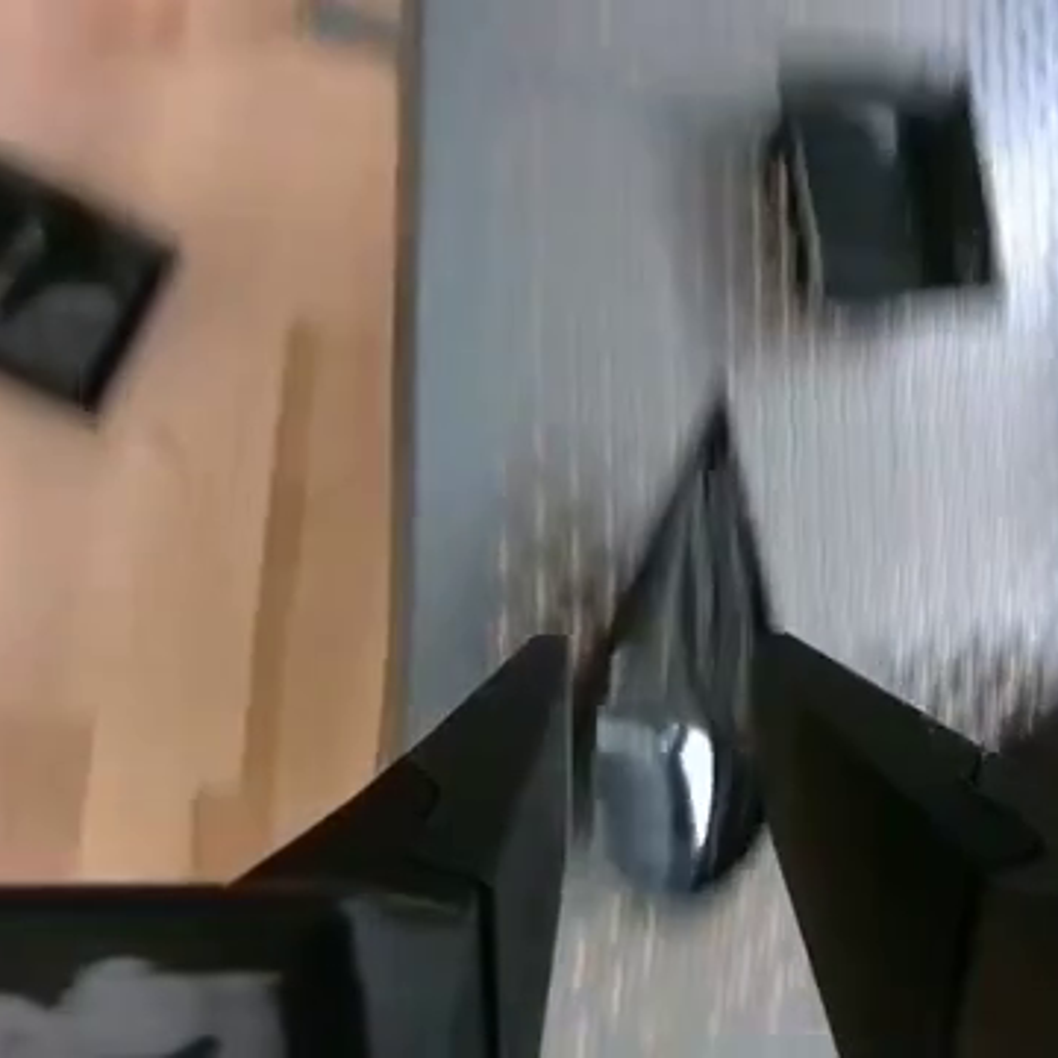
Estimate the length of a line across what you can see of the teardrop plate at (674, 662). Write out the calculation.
Actual size ≈ 8.5 cm
Opposite edges: (667, 897), (680, 471)
Size in the image = √((680 − 667)² + (897 − 471)²) = 426 px
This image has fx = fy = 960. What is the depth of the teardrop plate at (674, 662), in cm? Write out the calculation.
Depth = focal length × actual size ÷ size in the image = 960 × 8.5 ÷ 426 = 19.2 cm
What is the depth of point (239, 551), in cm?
31.0
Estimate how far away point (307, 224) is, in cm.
32.8
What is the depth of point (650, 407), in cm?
20.3
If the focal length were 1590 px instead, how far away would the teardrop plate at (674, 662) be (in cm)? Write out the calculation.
Depth = focal length × actual size ÷ size in the image = 1590 × 8.5 ÷ 426 = 31.7 cm
